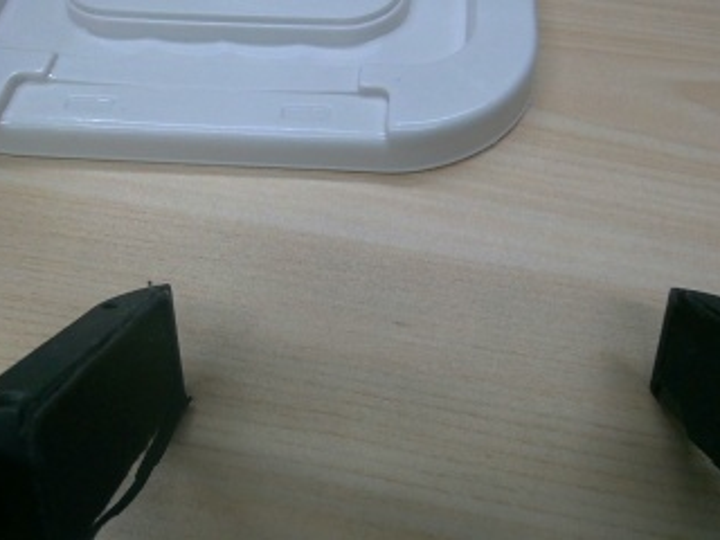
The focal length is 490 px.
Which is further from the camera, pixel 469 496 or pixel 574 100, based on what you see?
pixel 574 100

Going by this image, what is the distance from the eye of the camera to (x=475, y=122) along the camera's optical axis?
116mm

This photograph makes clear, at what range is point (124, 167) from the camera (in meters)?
0.124

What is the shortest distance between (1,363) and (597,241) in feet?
0.433

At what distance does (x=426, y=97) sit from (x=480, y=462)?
8.2cm

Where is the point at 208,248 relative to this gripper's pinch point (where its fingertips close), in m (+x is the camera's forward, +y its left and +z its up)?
(0.001, 0.047, 0.011)

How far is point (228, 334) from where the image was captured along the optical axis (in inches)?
4.09

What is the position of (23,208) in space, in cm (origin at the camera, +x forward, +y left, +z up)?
(12.0, 8.1, 1.5)

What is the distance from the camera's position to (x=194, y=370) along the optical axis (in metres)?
0.101

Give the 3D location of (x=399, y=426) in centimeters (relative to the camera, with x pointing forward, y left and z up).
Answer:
(9.4, -0.8, -3.0)

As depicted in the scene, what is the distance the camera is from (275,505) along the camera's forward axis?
89 mm

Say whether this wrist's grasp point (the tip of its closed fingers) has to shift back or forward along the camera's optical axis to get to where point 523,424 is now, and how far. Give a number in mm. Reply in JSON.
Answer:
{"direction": "back", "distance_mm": 18}

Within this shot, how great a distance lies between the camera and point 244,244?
0.372 feet

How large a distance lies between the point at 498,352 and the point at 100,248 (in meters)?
0.092

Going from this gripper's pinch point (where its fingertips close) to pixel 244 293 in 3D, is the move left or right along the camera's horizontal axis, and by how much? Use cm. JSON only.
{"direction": "left", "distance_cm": 3.7}

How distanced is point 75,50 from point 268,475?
12.4cm

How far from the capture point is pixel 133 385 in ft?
0.225

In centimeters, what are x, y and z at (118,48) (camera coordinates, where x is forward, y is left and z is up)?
(13.5, 6.6, 6.1)

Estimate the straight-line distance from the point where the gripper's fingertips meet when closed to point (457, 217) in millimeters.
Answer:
22

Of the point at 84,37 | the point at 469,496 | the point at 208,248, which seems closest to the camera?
the point at 469,496

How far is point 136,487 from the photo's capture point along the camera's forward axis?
0.088 metres

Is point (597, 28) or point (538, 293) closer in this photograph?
point (538, 293)

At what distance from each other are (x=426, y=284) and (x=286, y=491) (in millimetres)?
50

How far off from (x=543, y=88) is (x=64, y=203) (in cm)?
12.8

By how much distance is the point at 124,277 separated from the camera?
0.111m

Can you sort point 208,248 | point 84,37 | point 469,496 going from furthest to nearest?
1. point 84,37
2. point 208,248
3. point 469,496
